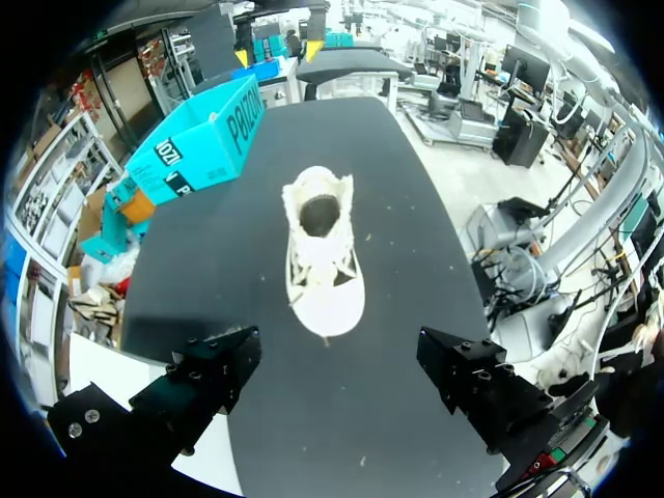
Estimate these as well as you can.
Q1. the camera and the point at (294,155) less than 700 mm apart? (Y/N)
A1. Y.

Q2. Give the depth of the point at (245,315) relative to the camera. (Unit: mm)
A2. The point at (245,315) sits about 285 mm away.

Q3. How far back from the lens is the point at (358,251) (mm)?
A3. The depth is 327 mm.

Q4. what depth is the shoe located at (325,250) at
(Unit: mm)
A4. Somewhere near 234 mm.

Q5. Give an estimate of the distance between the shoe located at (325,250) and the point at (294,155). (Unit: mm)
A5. Best guess: 327 mm.

